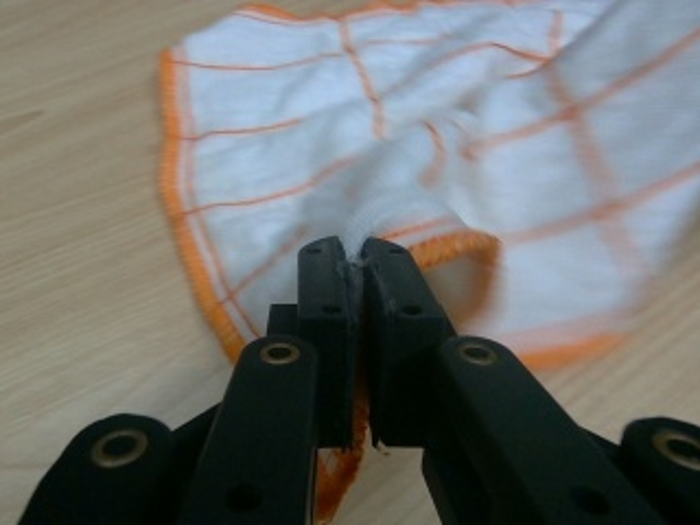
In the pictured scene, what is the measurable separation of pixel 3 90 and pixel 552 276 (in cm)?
26.3

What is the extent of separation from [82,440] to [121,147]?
0.577 feet

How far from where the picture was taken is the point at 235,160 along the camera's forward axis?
0.648ft

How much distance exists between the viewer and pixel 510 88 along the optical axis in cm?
21.9

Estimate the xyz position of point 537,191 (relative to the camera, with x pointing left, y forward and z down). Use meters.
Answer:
(-0.072, 0.191, -0.028)

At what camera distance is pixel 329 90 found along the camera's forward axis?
0.722ft

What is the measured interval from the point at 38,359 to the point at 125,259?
45 millimetres

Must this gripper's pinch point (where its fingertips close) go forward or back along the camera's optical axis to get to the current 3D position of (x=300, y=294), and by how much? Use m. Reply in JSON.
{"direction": "back", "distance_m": 0.027}

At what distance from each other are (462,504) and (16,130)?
23.9cm

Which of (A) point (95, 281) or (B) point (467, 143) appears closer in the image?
(A) point (95, 281)

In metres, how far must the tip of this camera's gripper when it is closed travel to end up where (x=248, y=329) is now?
0.053

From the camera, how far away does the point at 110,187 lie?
189 mm

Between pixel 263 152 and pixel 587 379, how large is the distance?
0.477 feet

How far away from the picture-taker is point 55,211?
181 mm

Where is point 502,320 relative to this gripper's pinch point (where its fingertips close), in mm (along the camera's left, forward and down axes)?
(-51, 50, 12)

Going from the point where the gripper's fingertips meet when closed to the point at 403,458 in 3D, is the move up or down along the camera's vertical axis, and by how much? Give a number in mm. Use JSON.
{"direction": "down", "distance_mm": 49}

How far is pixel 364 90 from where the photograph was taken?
0.222 m

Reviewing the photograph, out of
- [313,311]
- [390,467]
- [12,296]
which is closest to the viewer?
[313,311]

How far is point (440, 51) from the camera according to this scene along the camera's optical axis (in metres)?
0.239

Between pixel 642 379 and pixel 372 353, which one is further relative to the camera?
pixel 642 379

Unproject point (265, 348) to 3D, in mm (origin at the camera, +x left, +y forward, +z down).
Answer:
(13, 74, 14)

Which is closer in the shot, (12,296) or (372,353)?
(372,353)

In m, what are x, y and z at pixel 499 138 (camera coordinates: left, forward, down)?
(-0.061, 0.203, -0.051)

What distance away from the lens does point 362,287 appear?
9.8 cm

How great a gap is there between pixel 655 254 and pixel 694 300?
1.9cm

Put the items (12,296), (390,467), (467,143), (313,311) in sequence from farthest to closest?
(467,143), (12,296), (390,467), (313,311)

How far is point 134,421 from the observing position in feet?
0.199
